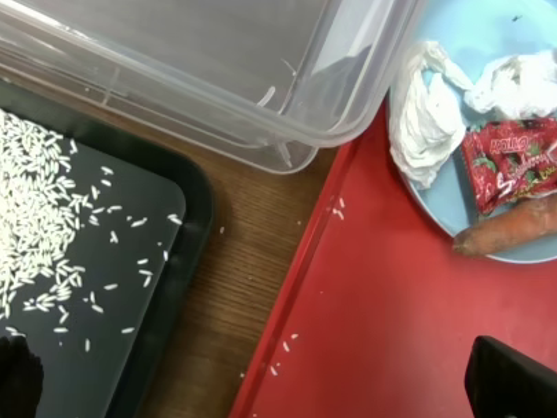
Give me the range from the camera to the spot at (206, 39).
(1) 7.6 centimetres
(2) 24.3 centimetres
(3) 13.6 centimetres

2

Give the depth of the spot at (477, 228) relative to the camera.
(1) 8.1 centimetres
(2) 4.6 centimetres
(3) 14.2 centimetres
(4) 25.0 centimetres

4

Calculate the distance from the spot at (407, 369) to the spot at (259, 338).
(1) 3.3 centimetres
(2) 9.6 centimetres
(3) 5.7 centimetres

2

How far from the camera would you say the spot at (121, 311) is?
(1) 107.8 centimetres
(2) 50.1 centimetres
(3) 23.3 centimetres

3

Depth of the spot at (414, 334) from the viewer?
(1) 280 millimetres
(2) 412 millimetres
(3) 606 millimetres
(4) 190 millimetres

1

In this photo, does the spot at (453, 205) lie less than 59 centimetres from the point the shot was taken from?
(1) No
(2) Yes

2

